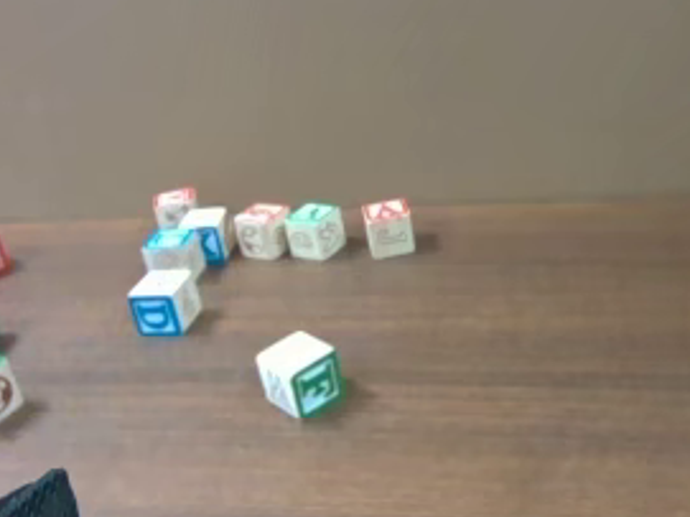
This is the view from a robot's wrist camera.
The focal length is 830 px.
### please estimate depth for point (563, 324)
47.2 cm

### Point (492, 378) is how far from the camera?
44.0 cm

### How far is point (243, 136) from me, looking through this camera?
67.4 cm

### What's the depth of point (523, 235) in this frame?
58.2 cm

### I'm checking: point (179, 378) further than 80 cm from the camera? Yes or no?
No

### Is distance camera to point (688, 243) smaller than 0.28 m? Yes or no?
No

